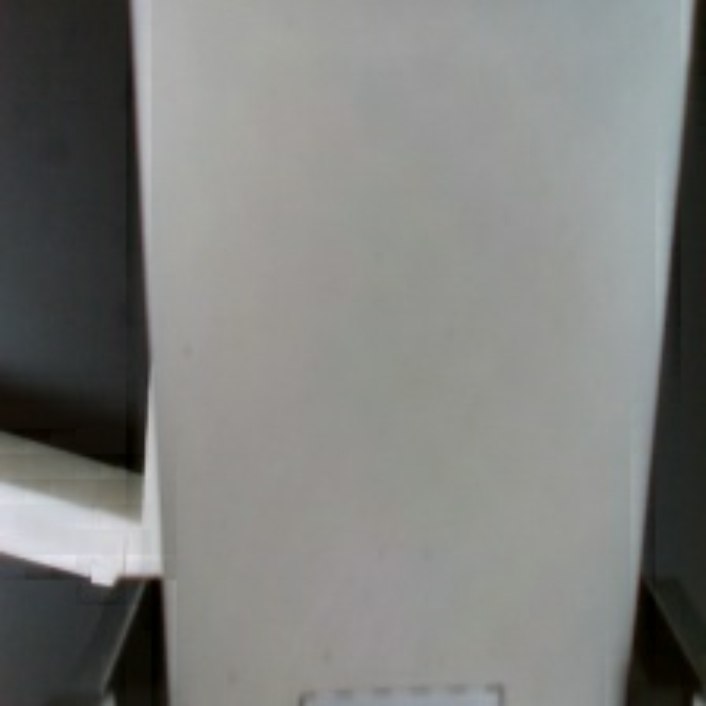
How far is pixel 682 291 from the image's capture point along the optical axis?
27.2 centimetres

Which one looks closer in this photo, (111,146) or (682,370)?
(111,146)

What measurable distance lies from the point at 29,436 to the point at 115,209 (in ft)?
0.269

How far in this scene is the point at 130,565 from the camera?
245 millimetres

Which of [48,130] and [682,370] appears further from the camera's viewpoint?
[682,370]

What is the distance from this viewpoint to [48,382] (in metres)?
0.254

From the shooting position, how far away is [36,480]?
0.241m

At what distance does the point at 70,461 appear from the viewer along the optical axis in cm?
25.7

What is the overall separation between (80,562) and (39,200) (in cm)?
10.0

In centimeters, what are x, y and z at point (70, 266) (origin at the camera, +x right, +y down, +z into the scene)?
(-14.2, -2.3, 24.7)

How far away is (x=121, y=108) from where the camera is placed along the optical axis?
239mm

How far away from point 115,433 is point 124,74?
102mm

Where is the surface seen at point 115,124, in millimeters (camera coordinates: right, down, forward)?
(-117, -60, 240)

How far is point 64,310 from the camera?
0.250 m

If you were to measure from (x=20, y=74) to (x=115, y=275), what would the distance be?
0.066 m

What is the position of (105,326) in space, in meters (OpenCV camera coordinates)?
(-0.128, -0.006, 0.253)

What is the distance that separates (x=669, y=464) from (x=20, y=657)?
36.7 centimetres

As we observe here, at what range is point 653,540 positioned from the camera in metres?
0.286

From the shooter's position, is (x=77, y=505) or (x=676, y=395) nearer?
(x=77, y=505)

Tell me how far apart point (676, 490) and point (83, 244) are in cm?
33.1

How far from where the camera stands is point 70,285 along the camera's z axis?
0.816 ft
